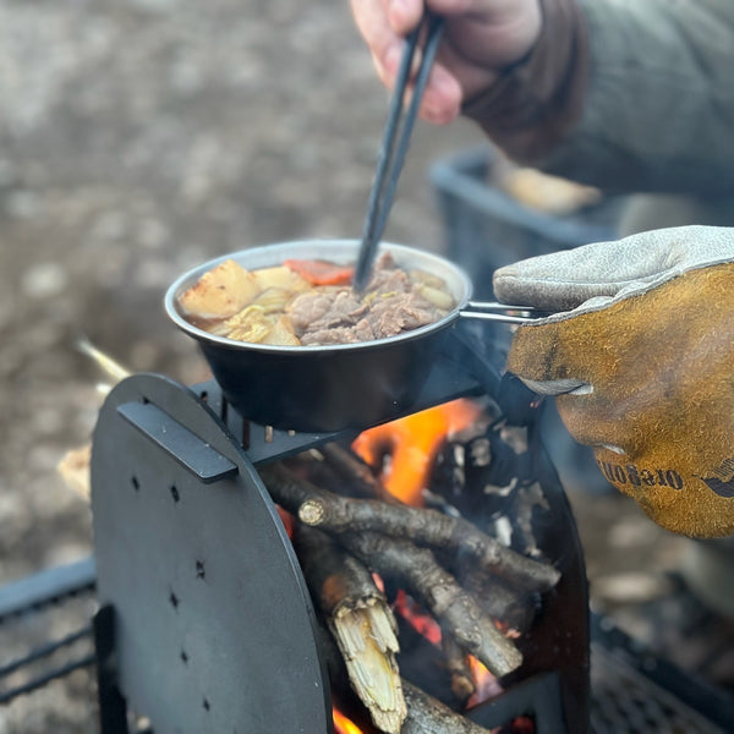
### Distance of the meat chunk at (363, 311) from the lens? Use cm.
50.9

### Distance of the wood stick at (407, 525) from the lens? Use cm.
54.9

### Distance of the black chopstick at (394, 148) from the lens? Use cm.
56.8

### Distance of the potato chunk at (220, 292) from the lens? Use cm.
52.2

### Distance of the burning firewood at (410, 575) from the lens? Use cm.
54.7

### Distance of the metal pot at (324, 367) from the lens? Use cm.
47.8

